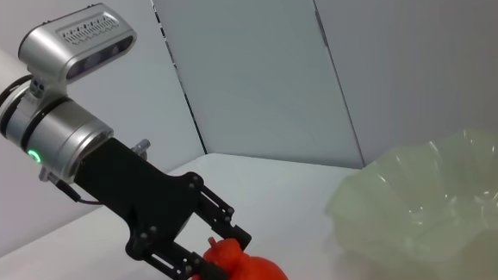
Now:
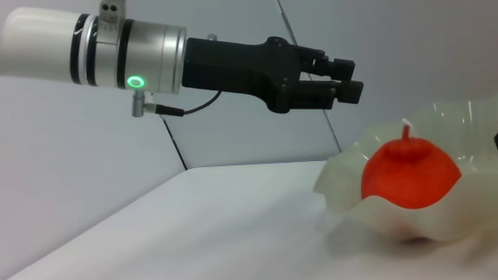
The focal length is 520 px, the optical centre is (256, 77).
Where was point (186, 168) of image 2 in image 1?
[206, 152]
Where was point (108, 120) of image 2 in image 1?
[134, 98]
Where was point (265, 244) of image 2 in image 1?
[272, 255]
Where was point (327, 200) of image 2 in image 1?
[338, 227]
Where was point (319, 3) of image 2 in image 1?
[356, 9]
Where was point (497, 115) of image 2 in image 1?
out of view
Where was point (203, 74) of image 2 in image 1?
moved
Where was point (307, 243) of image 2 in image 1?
[314, 262]
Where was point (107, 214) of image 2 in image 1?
hidden
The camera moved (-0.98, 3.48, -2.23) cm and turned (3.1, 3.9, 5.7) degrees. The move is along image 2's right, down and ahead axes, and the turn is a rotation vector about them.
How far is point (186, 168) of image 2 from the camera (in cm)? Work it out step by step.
Match in image 1: (206, 152)
Lens distortion: small
Corrected for the turn = (206, 152) rotated by (-3.1, -3.9, -5.7) degrees = (179, 188)
Disparity in y = 188 - 168 = 20 px
Pixels from centre = 188 - 77 = 111 px
Depth = (focal length × move down - pixels from centre × move ahead) / disparity = (520 × 3.48 - 111 × (-2.23)) / 20 = (1809.6 - (-247.53)) / 20 = 2057.13 / 20 = 102.9 cm
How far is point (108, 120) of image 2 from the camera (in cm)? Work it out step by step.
Match in image 1: (134, 98)
Lens distortion: small
Corrected for the turn = (134, 98) rotated by (-3.1, -3.9, -5.7) degrees = (100, 141)
Disparity in y = 141 - 120 = 21 px
Pixels from centre = 141 - 77 = 64 px
Depth = (focal length × move down - pixels from centre × move ahead) / disparity = (520 × 3.48 - 64 × (-2.23)) / 21 = (1809.6 - (-142.72)) / 21 = 1952.32 / 21 = 93.0 cm
